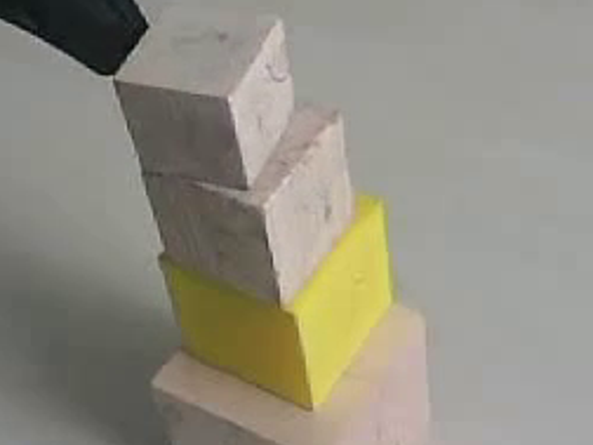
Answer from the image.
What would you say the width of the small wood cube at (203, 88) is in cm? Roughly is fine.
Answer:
5 centimeters
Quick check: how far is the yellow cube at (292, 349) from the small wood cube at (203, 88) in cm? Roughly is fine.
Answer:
11 centimeters
